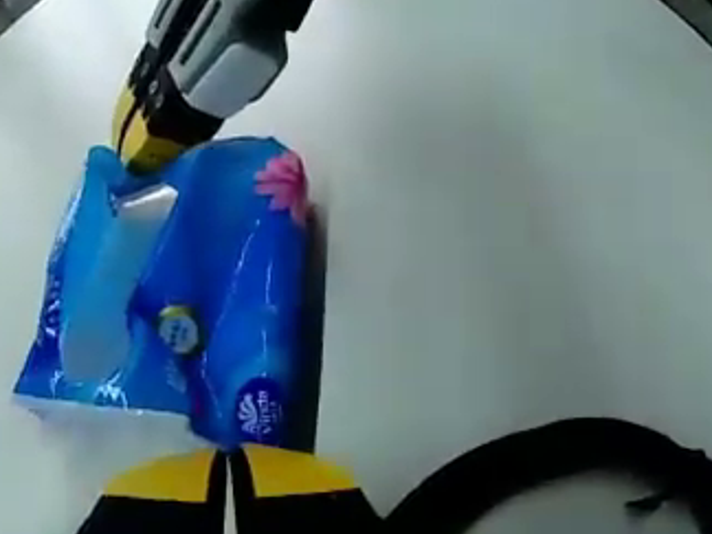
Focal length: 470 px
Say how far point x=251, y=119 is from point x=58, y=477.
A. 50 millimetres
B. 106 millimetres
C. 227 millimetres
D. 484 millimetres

C.

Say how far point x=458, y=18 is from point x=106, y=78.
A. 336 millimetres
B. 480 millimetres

A.

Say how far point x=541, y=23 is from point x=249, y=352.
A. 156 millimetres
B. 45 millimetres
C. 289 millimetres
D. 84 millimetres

C.

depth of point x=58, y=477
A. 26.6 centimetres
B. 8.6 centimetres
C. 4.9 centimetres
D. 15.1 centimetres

D.

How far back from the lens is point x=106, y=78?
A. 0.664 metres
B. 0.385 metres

B.

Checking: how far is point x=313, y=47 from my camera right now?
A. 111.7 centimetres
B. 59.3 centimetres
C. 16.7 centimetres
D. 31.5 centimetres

D.

